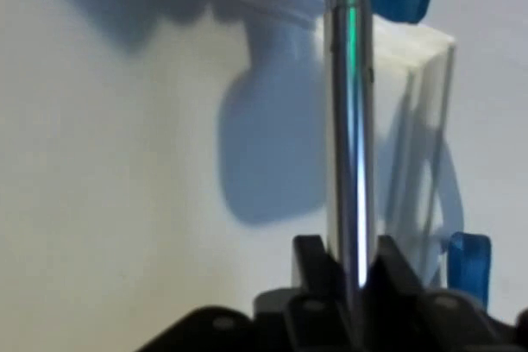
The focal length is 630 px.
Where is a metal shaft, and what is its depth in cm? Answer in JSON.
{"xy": [350, 194], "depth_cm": 15.7}
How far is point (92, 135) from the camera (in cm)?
23.9
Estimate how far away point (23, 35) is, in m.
0.239
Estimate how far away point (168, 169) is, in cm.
24.4
